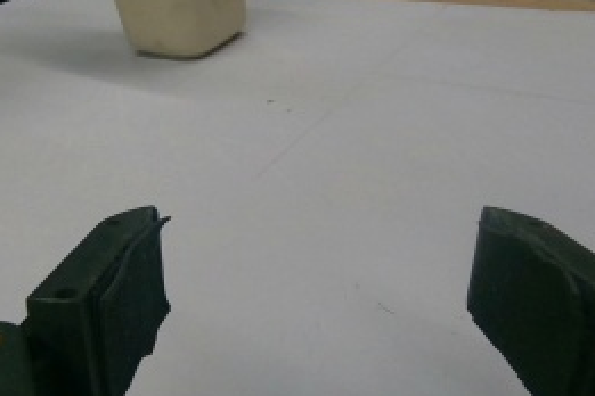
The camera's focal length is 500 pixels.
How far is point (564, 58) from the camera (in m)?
0.303
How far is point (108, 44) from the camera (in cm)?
42.7
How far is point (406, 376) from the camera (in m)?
0.150
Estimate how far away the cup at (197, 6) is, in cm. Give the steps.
True size ≈ 9.5 cm
Endpoints: (117, 6), (245, 6)
Size in the image = 245 - 117 = 128 px
Depth = focal length · true size / size in the image = 500 · 9.5 / 128 = 37.1 cm
